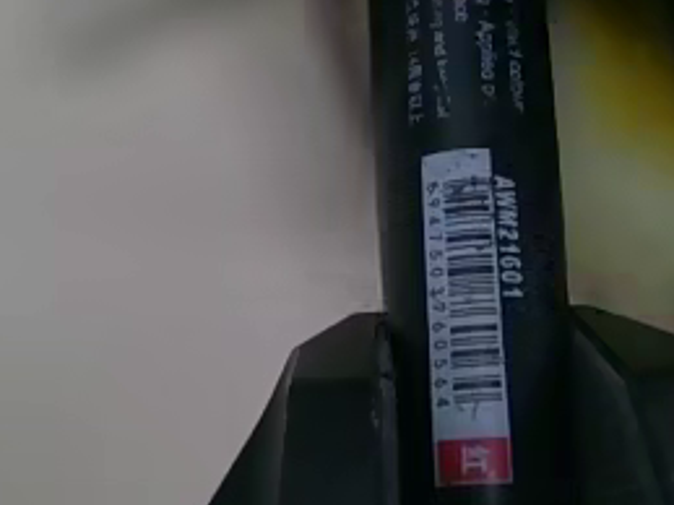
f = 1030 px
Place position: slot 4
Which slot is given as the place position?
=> Slot 4
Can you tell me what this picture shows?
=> It shows a close-up of a black, pen-like cylinder with a barcode label, between the dark jaws of a gripper over a pale surface.
Determine whether the spot at (454, 235) or the spot at (297, 433) is closer to the camera.
=> The spot at (297, 433)
Estimate how far from the lens the spot at (620, 378) is. Answer in centimetres. Roughly is fine.
=> 8 cm
Are the camera and the red marker @ (438, 118) separated by more than 25 cm? (Y/N)
=> N
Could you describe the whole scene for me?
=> A black cylindrical object with white printing and a barcode sticker runs down from the top of the view, with dark gripper fingers on either side of its lower part. The background is a plain, pale surface, with a blurry yellow patch toward the upper right.
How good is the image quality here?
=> Dim and somewhat blurry
